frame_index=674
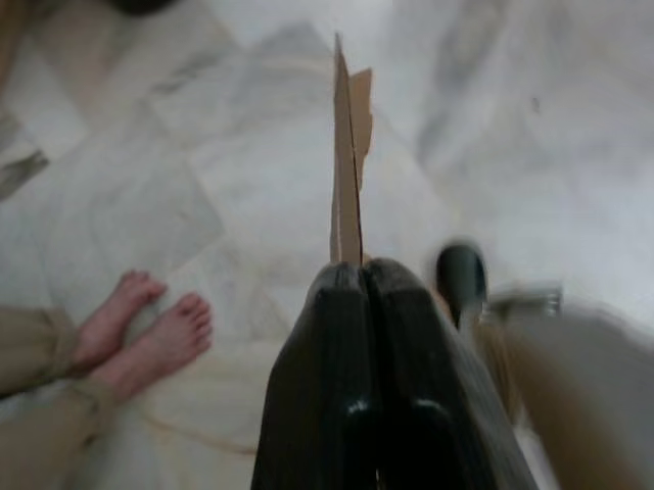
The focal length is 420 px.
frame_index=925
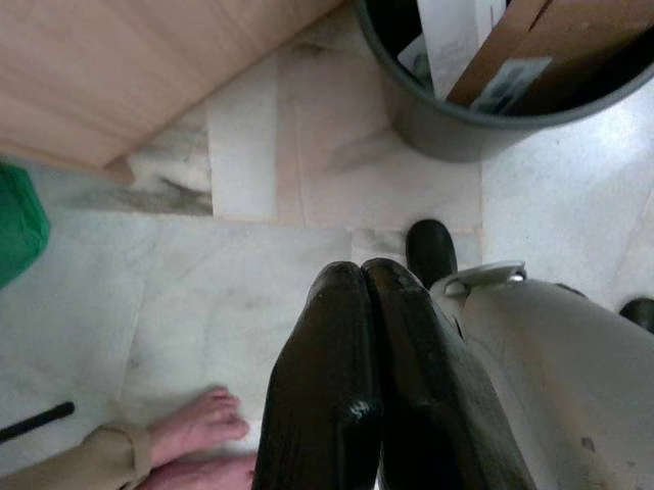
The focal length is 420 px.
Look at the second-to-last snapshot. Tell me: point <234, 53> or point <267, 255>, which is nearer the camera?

point <267, 255>

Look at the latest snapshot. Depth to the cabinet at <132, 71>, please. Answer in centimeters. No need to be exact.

48

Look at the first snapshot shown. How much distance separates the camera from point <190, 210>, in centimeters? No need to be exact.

76

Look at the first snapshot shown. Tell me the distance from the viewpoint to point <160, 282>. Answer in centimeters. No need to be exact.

76

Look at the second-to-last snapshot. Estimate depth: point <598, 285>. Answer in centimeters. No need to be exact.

58

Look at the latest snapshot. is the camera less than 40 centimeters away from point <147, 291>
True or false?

False

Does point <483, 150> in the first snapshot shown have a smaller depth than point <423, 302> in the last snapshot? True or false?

False

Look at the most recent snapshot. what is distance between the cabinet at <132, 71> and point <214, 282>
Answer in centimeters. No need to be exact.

34

